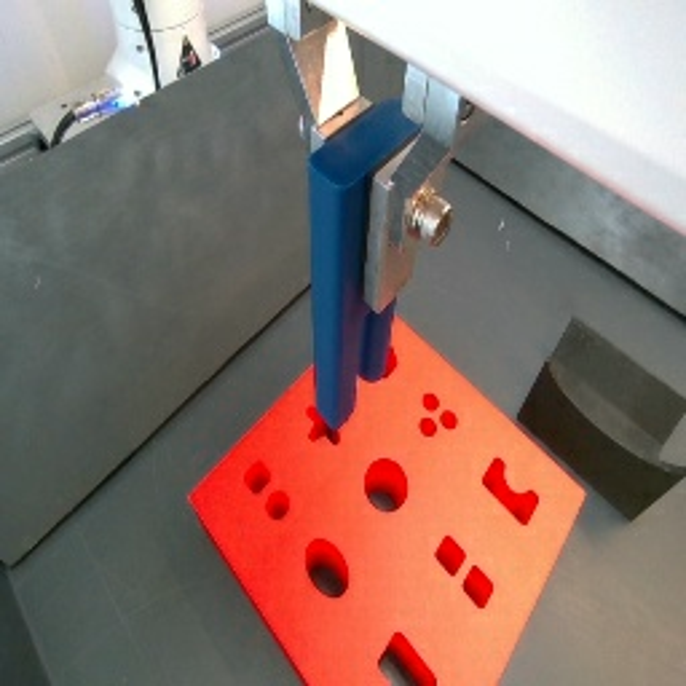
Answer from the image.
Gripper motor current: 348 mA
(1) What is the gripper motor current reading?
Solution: 348 mA
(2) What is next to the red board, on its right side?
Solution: A dark block with a curved cutout
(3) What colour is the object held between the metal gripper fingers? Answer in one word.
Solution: Blue
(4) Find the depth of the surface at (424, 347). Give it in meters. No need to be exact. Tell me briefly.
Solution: The surface at (424, 347) sits 0.41 metres from the camera.
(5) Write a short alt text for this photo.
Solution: A robot gripper holds a blue piece above a red board with holes of various shapes.
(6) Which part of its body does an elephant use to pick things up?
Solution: Its trunk
